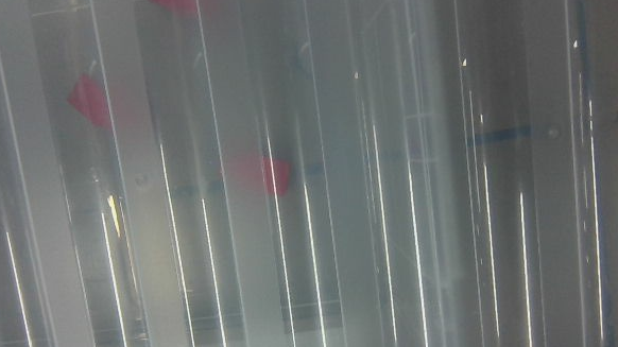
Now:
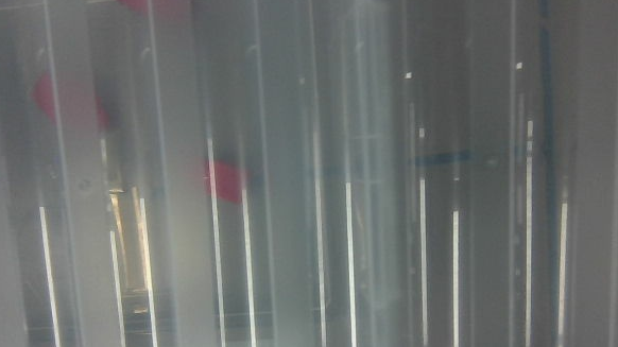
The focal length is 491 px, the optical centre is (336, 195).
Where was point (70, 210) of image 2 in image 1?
[130, 209]
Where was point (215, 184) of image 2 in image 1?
[273, 173]
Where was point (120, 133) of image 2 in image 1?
[175, 128]
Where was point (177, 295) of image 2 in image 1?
[242, 287]
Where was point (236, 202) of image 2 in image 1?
[296, 191]
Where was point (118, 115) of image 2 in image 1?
[172, 109]
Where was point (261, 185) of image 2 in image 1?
[320, 171]
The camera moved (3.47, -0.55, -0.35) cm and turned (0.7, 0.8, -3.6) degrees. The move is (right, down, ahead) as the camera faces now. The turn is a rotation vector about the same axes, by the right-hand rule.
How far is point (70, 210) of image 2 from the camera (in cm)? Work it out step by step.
Match in image 1: (130, 209)
Lens distortion: small
Corrected for the turn = (130, 209) rotated by (-0.7, -0.8, 3.6) degrees = (121, 202)
Parallax in x = 121 - 70 = 51 px
Pixels from centre = 121 - 336 = -215 px
Depth = (focal length × move right - pixels from centre × move ahead) / parallax = (491 × 3.47 - (-215) × (-0.35)) / 51 = (1703.77 - 75.25) / 51 = 1628.52 / 51 = 31.9 cm
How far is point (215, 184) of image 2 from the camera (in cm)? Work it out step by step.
Match in image 1: (273, 173)
Lens distortion: small
Corrected for the turn = (273, 173) rotated by (-0.7, -0.8, 3.6) degrees = (267, 175)
Parallax in x = 267 - 215 = 52 px
Pixels from centre = 267 - 336 = -69 px
Depth = (focal length × move right - pixels from centre × move ahead) / parallax = (491 × 3.47 - (-69) × (-0.35)) / 52 = (1703.77 - 24.15) / 52 = 1679.62 / 52 = 32.3 cm
